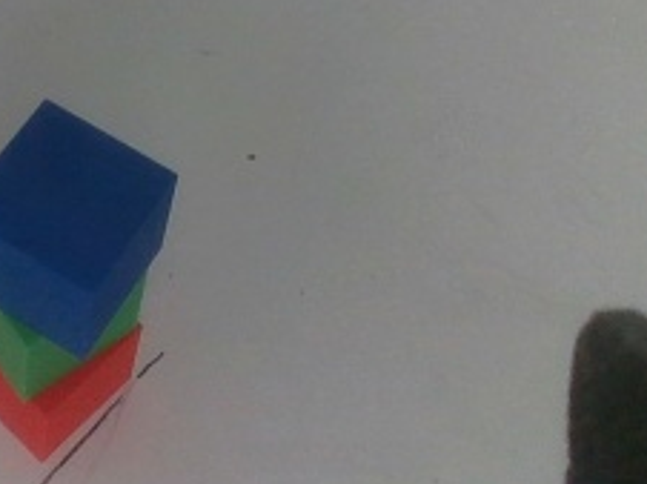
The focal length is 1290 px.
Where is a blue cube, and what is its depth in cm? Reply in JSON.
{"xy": [61, 213], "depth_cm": 39.4}
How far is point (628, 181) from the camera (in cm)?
59.8
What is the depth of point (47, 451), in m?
0.497
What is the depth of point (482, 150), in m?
0.603
